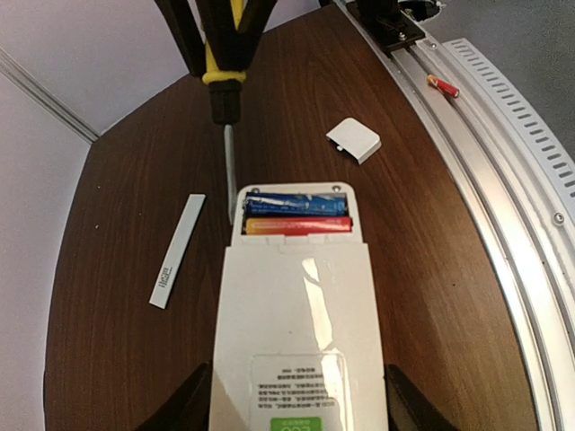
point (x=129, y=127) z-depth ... 59.5 centimeters
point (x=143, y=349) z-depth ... 31.2 centimeters
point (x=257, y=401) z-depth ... 7.9 centimeters
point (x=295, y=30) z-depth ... 49.0 centimeters
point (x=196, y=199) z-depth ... 37.6 centimeters
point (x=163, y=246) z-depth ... 37.0 centimeters
